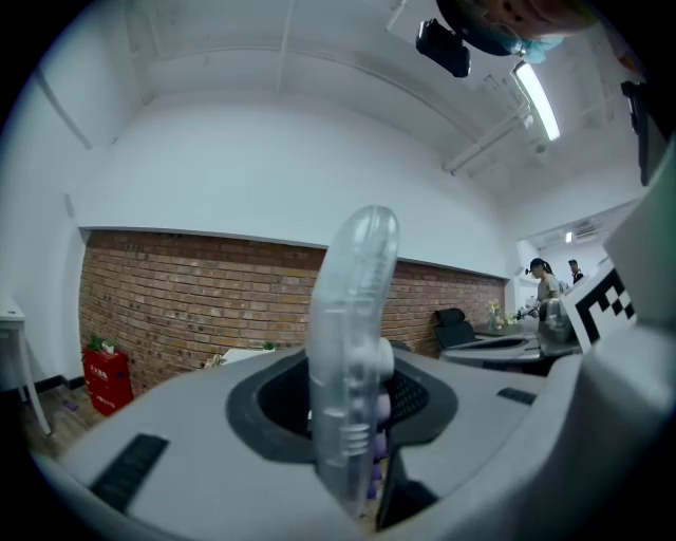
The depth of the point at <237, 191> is 0.8m.
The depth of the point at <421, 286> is 1.3m.
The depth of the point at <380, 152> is 1.3m.
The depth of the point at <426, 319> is 1.3m.
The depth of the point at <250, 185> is 0.9m.
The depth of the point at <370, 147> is 1.3m.
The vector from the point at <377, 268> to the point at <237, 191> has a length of 1.1m.
